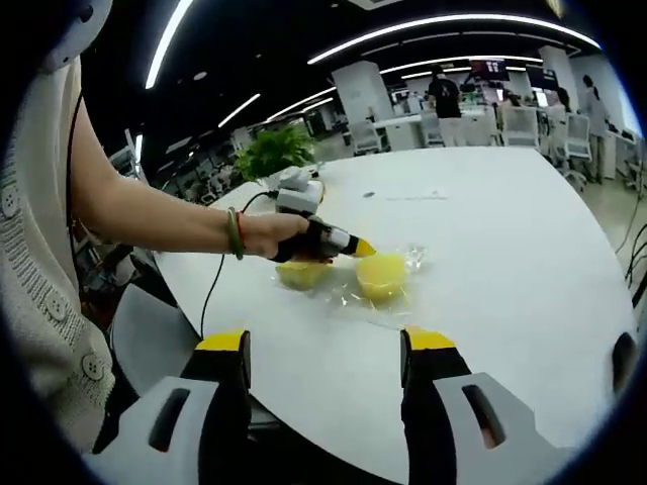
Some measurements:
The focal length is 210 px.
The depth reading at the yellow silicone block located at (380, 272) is 31 centimetres.
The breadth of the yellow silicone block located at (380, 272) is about 7 centimetres.
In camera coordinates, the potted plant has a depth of 85 centimetres.
